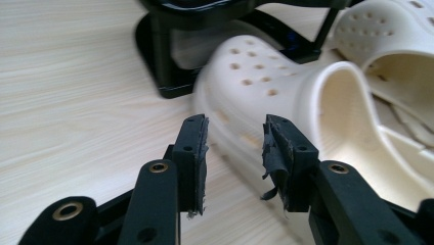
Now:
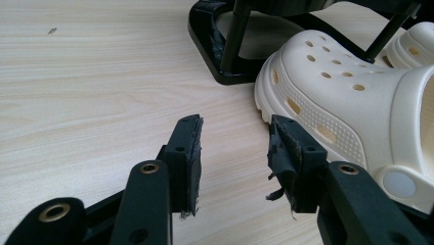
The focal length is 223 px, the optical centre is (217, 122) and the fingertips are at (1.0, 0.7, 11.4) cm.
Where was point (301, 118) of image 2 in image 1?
[229, 127]
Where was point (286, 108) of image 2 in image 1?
[216, 118]
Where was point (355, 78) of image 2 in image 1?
[271, 82]
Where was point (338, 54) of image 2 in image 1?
[262, 58]
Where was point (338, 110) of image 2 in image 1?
[255, 117]
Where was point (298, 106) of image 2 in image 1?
[225, 115]
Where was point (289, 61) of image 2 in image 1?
[214, 72]
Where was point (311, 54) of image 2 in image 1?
[235, 62]
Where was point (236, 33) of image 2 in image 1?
[161, 50]
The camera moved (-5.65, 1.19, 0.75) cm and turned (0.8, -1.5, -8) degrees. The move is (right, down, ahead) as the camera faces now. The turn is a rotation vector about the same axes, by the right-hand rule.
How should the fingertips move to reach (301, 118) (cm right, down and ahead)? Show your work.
Same point in image 1: (229, 127)
Lens distortion: small
Without the rotation = (229, 127) rotated by (-0.8, 1.5, 8) degrees = (234, 132)
Disparity in x = 234 − 301 = -67 px
Pixels from centre = 234 − 217 = 17 px
Depth = (focal length × move right − pixels from centre × move ahead) / disparity = (223 × (-5.65) − 17 × 0.75) / (-67) = (-1259.95 − 12.75) / (-67) = -1272.7 / (-67) = 19.0 cm
Right of the camera = (x − centre x) × depth / focal length = (301 − 217) × 19.0 / 223 = 7.2 cm
Down from the camera = (y − centre y) × depth / focal length = (118 − 122) × 19.0 / 223 = -0.3 cm
From the fingertips = (right, down, depth) − fingertips = (7.2, -0.3, 19.0) − (1.0, 0.7, 11.4) = (6.2, -1.0, 7.6) cm
If I closed now, would that point be between the fingertips? no
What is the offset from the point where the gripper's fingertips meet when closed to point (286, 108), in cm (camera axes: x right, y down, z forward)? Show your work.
Same point in image 1: (216, 118)
Lens distortion: small
Without the rotation = (216, 118) rotated by (-0.8, 1.5, 8) degrees = (222, 121)
Disparity in x = 222 − 286 = -64 px
Pixels from centre = 222 − 217 = 5 px
Depth = (focal length × move right − pixels from centre × move ahead) / disparity = (223 × (-5.65) − 5 × 0.75) / (-64) = (-1259.95 − 3.75) / (-64) = -1263.7 / (-64) = 19.7 cm
Right of the camera = (x − centre x) × depth / focal length = (286 − 217) × 19.7 / 223 = 6.1 cm
Down from the camera = (y − centre y) × depth / focal length = (108 − 122) × 19.7 / 223 = -1.2 cm
From the fingertips = (right, down, depth) − fingertips = (6.1, -1.2, 19.7) − (1.0, 0.7, 11.4) = (5.1, -1.9, 8.3) cm
If I closed now, would that point be between the fingertips? no
